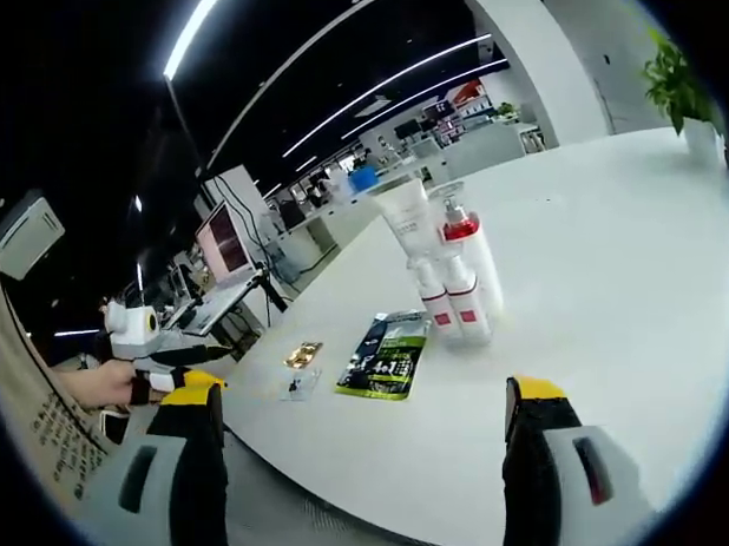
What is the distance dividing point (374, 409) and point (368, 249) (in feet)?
1.854

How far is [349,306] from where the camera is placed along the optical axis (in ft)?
1.675

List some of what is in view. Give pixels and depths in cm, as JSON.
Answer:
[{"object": "bottles", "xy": [455, 282], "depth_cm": 22.1}]

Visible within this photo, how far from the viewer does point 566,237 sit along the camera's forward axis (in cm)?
29.8

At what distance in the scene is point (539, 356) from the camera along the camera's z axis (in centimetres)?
19.1

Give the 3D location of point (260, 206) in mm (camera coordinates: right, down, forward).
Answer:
(-1988, -1262, 4325)

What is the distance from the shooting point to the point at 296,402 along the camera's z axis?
323 millimetres

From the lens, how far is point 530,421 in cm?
6.1

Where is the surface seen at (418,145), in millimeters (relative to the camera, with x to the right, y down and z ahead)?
(759, -1801, 3125)

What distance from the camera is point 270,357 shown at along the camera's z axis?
1.607 feet

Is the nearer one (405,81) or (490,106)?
(490,106)

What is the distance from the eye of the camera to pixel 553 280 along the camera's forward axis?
257 millimetres

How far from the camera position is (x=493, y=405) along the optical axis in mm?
181

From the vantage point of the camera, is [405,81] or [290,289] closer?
[290,289]

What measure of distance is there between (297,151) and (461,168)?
15.919 feet

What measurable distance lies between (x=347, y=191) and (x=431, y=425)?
3055mm

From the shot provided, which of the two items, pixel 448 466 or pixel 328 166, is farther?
pixel 328 166

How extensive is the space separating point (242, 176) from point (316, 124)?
1.809 metres
